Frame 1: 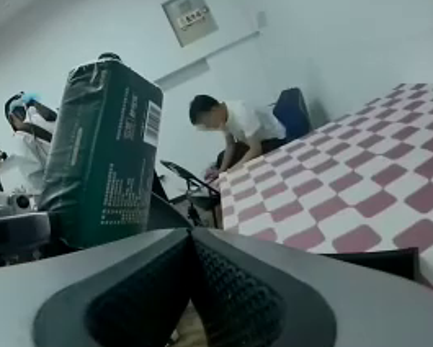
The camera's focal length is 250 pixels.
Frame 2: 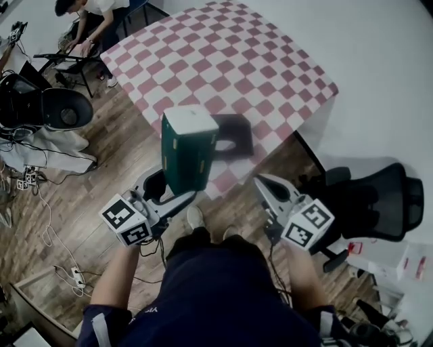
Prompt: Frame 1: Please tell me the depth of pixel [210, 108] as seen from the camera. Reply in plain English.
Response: The camera's distance to pixel [210, 108] comes out to 1.87 m.

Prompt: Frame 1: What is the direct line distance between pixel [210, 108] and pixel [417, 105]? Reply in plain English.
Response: Taking depth into account, pixel [210, 108] and pixel [417, 105] are 1.40 m apart.

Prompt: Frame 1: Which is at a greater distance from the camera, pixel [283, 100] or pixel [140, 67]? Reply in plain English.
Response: Of pixel [283, 100] and pixel [140, 67], the one farther from the camera is pixel [140, 67].

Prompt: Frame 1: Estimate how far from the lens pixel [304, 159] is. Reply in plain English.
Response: The estimated depth of pixel [304, 159] from the camera is 0.87 m.

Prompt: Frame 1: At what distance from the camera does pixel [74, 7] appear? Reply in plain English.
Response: Pixel [74, 7] has a depth from the camera of 2.26 m.

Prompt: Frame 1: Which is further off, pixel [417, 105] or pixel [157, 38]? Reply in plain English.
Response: Checking pixel [417, 105] against pixel [157, 38], the farther from the camera turns out to be pixel [157, 38].

